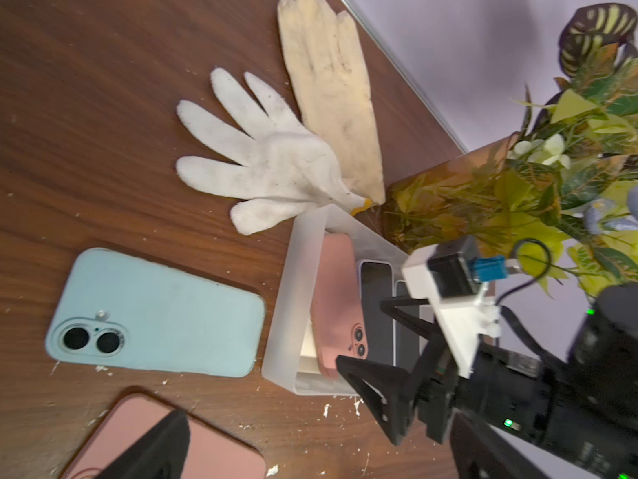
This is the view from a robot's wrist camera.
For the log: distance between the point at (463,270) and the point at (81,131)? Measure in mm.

287

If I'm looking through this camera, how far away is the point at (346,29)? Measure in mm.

395

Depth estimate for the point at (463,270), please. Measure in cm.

18.4

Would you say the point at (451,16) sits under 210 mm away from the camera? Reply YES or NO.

NO

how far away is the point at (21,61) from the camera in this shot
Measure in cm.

18.7

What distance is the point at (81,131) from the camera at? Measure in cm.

20.4

